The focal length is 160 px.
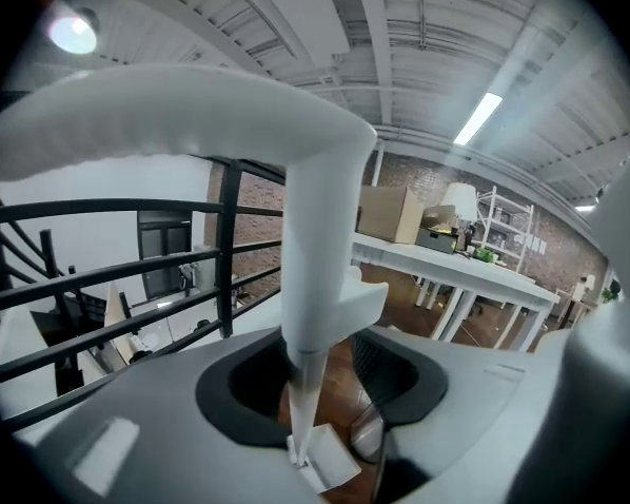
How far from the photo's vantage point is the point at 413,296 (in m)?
1.917

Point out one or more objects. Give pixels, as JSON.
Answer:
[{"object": "pan", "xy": [327, 459]}, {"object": "handle", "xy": [311, 248]}]

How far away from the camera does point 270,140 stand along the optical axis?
0.211 ft

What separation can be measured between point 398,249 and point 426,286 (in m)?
1.796

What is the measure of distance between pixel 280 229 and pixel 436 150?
395.0cm

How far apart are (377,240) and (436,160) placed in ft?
11.499

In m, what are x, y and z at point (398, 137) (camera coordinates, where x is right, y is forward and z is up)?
(1.571, 2.402, 2.184)

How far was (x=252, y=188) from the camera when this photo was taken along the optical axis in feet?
13.573

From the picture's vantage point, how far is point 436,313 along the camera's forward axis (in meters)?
1.553

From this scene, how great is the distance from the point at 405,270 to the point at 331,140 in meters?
0.422

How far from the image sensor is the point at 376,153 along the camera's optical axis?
2.857 m

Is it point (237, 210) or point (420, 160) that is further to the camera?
point (420, 160)

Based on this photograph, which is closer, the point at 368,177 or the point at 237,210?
the point at 237,210

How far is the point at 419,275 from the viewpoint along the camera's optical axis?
382 mm

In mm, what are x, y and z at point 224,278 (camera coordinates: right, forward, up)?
(-389, 635, -116)

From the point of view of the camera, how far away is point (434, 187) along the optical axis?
254.6 cm

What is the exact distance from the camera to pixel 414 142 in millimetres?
2488

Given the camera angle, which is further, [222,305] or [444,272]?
[222,305]
